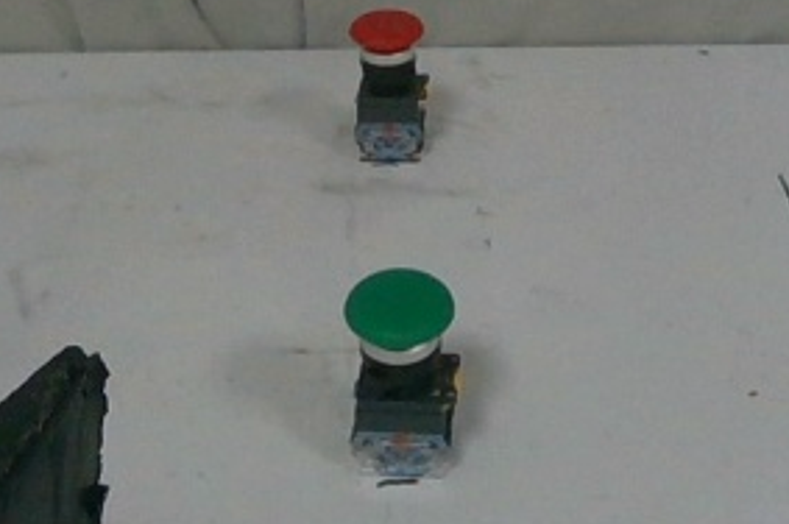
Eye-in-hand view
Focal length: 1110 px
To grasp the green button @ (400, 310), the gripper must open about 1.4 in.
